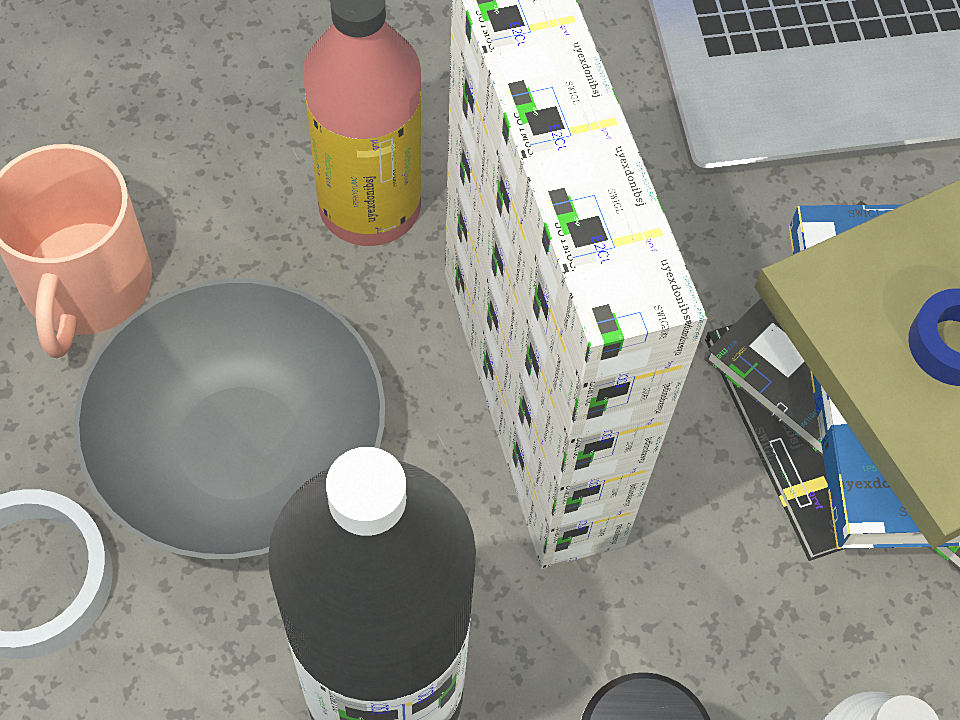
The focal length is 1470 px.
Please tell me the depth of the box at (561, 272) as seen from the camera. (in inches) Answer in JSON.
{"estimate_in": 24.8}
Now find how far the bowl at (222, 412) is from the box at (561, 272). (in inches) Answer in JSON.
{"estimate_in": 13.4}
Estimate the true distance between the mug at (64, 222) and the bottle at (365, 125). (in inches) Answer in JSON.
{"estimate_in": 9.2}
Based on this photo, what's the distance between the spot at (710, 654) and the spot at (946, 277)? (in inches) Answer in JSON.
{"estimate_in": 10.5}
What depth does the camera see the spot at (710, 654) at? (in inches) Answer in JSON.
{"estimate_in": 33.3}
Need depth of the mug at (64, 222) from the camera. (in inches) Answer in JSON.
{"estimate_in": 37.4}
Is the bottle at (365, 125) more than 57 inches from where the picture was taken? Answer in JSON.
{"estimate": false}
